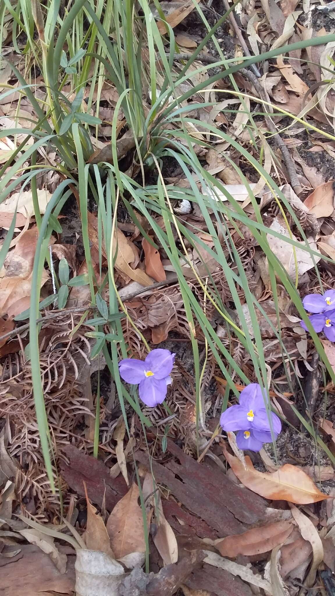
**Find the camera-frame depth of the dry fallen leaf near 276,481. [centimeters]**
31.9 cm

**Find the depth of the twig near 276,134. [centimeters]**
42.2 cm

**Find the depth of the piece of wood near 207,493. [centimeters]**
31.0 cm

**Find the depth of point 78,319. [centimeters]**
33.0 cm

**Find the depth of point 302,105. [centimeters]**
44.9 cm

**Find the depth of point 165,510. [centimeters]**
30.7 cm

